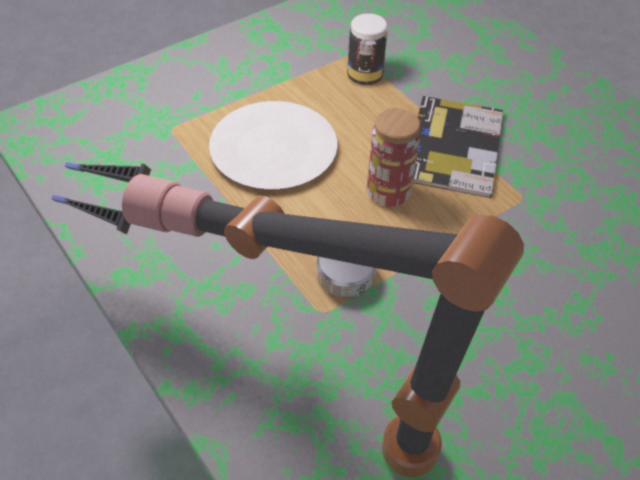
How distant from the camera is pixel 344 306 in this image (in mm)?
975

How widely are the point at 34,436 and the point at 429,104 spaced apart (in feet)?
3.788

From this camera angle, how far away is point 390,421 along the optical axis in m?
0.834

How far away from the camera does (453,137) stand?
3.890ft

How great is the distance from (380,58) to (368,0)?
0.940ft

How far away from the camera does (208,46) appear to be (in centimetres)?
135.3

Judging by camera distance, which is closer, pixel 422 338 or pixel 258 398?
pixel 258 398

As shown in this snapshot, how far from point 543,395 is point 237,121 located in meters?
0.660

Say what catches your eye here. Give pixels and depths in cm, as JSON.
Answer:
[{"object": "plate", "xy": [273, 144], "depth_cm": 117.5}]

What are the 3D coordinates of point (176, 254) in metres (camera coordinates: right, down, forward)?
(-0.211, 0.021, 1.027)

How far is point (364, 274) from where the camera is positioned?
3.172 ft

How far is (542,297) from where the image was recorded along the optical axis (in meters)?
0.991

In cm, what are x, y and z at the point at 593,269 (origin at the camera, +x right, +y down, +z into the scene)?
(40.1, 4.3, 102.5)

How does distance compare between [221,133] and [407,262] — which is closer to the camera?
[407,262]

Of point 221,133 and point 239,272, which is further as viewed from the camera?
point 221,133

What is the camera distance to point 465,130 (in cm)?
119.8

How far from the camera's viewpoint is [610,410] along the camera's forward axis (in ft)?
2.896

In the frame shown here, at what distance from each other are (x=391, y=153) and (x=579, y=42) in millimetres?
1950
